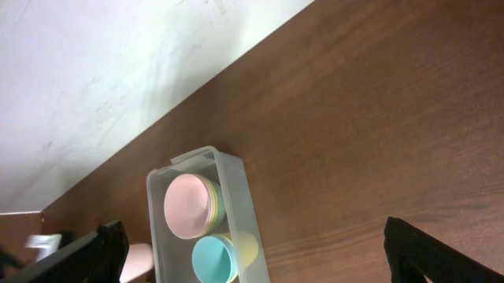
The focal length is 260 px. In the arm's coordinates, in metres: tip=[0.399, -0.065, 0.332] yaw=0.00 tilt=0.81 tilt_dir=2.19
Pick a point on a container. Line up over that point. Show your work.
Container: pixel (205, 161)
Going straight down, the gripper lands at: (370, 204)
Gap right in the image ~ -0.278 m
Gap up in the image ~ 0.074 m
Image right, in the arm's axes = (cos(yaw), sin(yaw)) = (cos(0.00), sin(0.00)) = (1.000, 0.000)
Image up, in the arm's axes = (-sin(yaw), cos(yaw)) = (0.000, 1.000)
Move = gap right * image right + gap up * image up = -0.278 * (1.000, 0.000) + 0.074 * (0.000, 1.000) = (-0.278, 0.074) m
Target = tip + move = (0.399, -0.065) + (-0.278, 0.074) = (0.121, 0.009) m
Distance to move = sqrt((-0.278)**2 + 0.074**2) = 0.288 m
Lined up to begin with (within 0.02 m)? 0.288 >= 0.02, so no
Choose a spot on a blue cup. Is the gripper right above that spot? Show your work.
Blue cup: pixel (214, 259)
Going straight down, the gripper lands at: (370, 204)
Gap right in the image ~ -0.218 m
Gap up in the image ~ -0.088 m
Image right, in the arm's axes = (cos(yaw), sin(yaw)) = (cos(0.00), sin(0.00)) = (1.000, 0.000)
Image up, in the arm's axes = (-sin(yaw), cos(yaw)) = (0.000, 1.000)
Move = gap right * image right + gap up * image up = -0.218 * (1.000, 0.000) + (-0.088) * (0.000, 1.000) = (-0.218, -0.088) m
Target = tip + move = (0.399, -0.065) + (-0.218, -0.088) = (0.181, -0.153) m
Distance to move = sqrt((-0.218)**2 + (-0.088)**2) = 0.235 m
Lined up (within 0.02 m)? 0.235 >= 0.02, so no
